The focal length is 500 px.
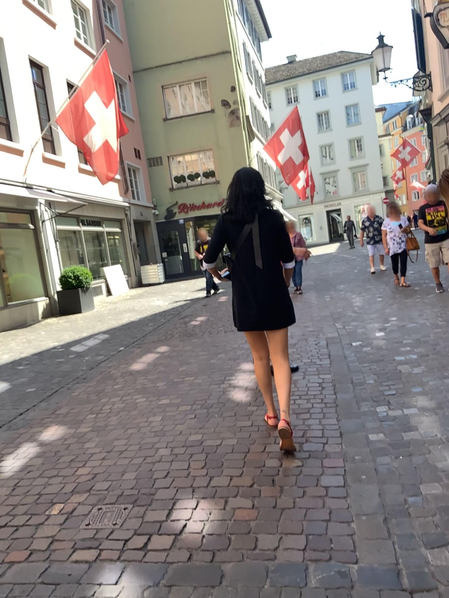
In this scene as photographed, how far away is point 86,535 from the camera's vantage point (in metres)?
2.34

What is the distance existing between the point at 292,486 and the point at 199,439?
2.98 ft

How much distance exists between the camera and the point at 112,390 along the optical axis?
4820 millimetres

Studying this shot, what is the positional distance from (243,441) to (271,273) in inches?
43.0

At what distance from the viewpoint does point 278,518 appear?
2.30 meters

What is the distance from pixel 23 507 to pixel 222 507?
1108 mm

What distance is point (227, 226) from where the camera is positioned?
10.2ft

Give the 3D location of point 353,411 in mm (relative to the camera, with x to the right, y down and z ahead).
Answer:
(902, 805, 3535)

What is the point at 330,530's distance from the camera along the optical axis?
2178 mm

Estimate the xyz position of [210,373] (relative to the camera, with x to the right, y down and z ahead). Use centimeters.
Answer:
(-15, 76, 499)

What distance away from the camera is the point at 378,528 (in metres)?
2.16

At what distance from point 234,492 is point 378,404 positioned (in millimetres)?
1488

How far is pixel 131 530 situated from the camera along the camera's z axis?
2.34 m

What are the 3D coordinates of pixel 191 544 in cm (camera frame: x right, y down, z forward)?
(-15, 107, 217)

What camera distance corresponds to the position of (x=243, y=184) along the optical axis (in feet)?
9.85

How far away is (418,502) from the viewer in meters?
2.30
